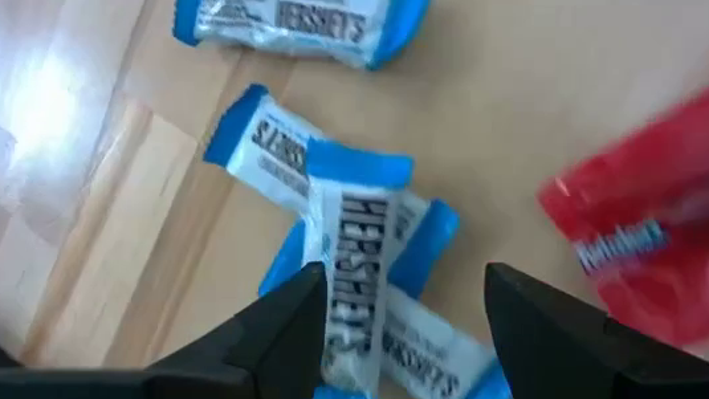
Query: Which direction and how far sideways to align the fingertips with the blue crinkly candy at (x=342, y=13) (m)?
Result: 0.018 meters to the left.
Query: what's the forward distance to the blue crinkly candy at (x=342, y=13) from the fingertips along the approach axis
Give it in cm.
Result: It's 5.2 centimeters.
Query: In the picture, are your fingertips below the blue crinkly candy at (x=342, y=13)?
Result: Yes.
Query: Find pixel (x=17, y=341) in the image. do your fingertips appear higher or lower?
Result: The fingertips are higher in the image.
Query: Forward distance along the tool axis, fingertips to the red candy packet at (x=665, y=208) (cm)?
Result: Something like 1.9 centimeters.
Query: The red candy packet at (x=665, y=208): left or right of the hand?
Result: Right, judging by the image.
